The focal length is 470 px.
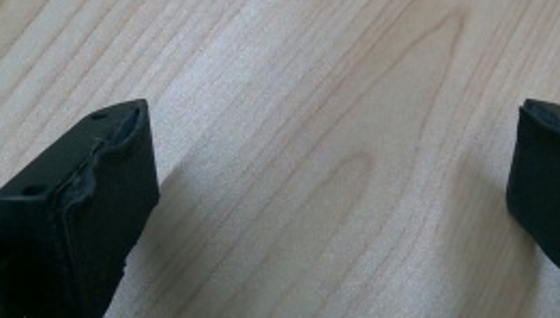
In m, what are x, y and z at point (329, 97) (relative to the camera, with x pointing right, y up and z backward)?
(0.012, 0.015, -0.111)

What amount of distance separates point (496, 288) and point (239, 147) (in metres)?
0.062

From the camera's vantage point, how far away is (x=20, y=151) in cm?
10.9

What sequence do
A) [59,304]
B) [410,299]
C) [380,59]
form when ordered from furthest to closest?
[380,59], [410,299], [59,304]

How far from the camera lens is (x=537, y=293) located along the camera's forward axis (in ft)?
0.303

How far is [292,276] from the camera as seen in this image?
96 mm

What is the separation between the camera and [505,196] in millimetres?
100

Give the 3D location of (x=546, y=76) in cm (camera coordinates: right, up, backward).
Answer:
(6.6, 2.0, -11.1)

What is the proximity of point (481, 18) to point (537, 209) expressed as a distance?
0.197 feet

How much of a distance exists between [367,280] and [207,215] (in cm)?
3.6

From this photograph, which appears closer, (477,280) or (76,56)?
(477,280)

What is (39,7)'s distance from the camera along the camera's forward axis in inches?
4.88

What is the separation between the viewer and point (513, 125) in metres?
0.107

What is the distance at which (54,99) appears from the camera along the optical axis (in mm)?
114

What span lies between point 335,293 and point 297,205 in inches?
0.78

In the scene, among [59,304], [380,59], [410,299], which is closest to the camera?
[59,304]

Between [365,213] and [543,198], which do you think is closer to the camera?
[543,198]

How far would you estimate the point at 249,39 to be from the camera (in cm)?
11.8

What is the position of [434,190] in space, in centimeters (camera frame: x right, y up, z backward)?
(3.4, -0.7, -10.2)

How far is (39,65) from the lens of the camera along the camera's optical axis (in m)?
0.117

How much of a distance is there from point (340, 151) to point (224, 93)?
31mm
